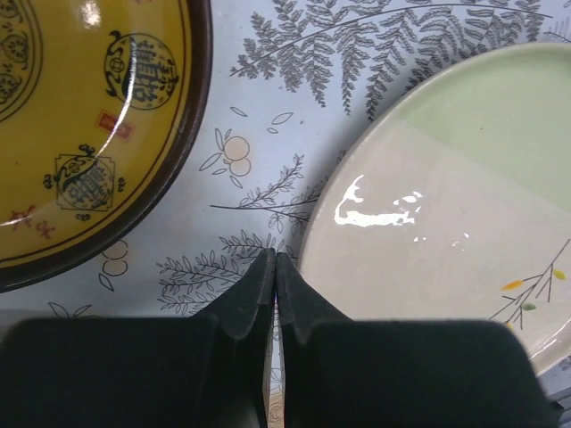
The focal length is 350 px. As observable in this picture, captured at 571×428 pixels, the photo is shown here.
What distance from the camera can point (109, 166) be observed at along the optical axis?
0.375 ft

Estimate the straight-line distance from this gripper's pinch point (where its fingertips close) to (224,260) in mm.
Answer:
23

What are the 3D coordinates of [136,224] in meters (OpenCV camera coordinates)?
(-0.048, 0.002, 0.117)

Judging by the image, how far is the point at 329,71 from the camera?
0.139 meters

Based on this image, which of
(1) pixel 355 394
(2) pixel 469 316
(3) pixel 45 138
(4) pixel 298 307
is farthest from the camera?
(2) pixel 469 316

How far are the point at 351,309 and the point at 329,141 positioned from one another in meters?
0.089

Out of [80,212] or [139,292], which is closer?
[80,212]

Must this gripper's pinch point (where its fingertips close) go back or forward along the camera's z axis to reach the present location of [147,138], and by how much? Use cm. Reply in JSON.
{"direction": "back", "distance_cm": 3.6}

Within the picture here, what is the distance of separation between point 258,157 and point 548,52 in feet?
0.432

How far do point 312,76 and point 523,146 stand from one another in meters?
0.115

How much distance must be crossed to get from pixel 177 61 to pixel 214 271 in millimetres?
86

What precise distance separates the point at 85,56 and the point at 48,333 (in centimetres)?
9.9

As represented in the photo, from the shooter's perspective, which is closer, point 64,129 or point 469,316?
point 64,129

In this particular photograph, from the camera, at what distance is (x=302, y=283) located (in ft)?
0.343

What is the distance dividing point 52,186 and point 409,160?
0.142 m

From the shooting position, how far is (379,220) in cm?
16.6

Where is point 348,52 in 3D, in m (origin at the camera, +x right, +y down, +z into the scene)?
(0.028, -0.066, 0.138)

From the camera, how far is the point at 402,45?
0.146 m

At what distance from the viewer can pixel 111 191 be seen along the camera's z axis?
0.115 m

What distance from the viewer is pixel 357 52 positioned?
140 millimetres

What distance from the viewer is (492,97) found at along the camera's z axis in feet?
0.511

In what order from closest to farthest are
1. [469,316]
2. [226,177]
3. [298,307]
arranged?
[298,307], [226,177], [469,316]

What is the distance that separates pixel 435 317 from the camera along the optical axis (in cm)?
19.9

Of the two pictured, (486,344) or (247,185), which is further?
(247,185)

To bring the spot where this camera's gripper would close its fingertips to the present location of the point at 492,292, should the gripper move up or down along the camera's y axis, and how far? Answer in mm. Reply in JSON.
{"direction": "down", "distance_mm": 25}

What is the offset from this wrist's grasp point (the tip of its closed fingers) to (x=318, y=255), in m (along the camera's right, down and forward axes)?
(0.020, 0.000, 0.014)

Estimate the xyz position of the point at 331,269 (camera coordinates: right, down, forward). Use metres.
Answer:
(0.025, 0.025, 0.168)
